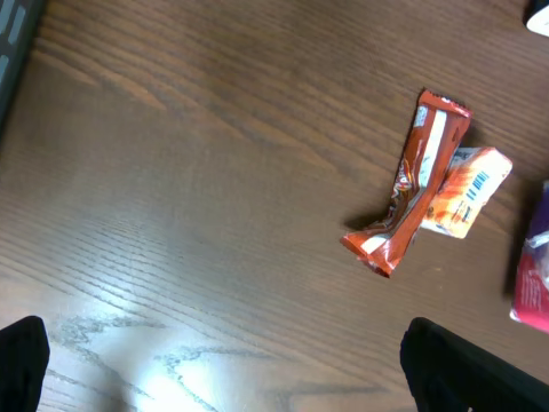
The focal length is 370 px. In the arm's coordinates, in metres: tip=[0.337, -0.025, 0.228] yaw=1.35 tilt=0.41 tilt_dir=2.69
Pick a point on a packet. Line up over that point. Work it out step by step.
Packet: pixel (478, 171)
Where the gripper would land: (194, 228)
Offset right in the image: about 0.225 m
Offset up in the image: about 0.054 m
Image right, in the arm's axes = (cos(yaw), sin(yaw)) = (cos(1.35), sin(1.35)) = (0.219, 0.976)
Image up, in the arm's axes = (-sin(yaw), cos(yaw)) = (-0.976, 0.219)
Move = offset right * image right + offset up * image up = 0.225 * (0.219, 0.976) + 0.054 * (-0.976, 0.219) = (-0.003, 0.231) m
Goal = tip + move = (0.337, -0.025) + (-0.003, 0.231) = (0.334, 0.206) m
Distance to move = sqrt((-0.003)^2 + 0.231^2) = 0.231 m
Lined up before the move (within 0.02 m)? 0.231 >= 0.02, so no
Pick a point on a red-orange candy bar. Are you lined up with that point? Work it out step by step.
Red-orange candy bar: pixel (379, 244)
Where the gripper would land: (194, 228)
Offset right in the image: about 0.154 m
Offset up in the image: about -0.009 m
Image right, in the arm's axes = (cos(yaw), sin(yaw)) = (cos(1.35), sin(1.35)) = (0.219, 0.976)
Image up, in the arm's axes = (-sin(yaw), cos(yaw)) = (-0.976, 0.219)
Move = offset right * image right + offset up * image up = 0.154 * (0.219, 0.976) + (-0.009) * (-0.976, 0.219) = (0.043, 0.148) m
Goal = tip + move = (0.337, -0.025) + (0.043, 0.148) = (0.380, 0.123) m
Distance to move = sqrt(0.043^2 + 0.148^2) = 0.154 m
Lined up (within 0.02 m)? 0.154 >= 0.02, so no
